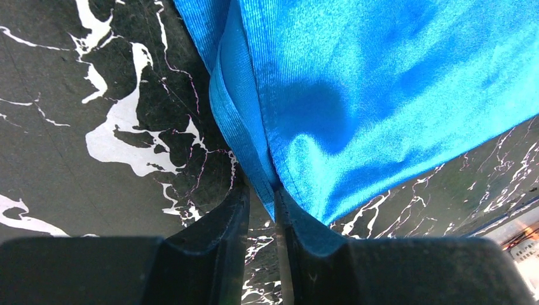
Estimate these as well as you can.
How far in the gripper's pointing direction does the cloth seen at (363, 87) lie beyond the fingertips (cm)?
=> Roughly 2.4 centimeters ahead of the tips.
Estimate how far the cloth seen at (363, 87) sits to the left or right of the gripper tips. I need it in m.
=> About 0.049 meters right, I think.
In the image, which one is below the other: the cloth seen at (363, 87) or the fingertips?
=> In the image, the fingertips are below the cloth seen at (363, 87).
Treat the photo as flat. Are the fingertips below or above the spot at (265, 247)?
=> The fingertips appear above the spot at (265, 247) in the photo.
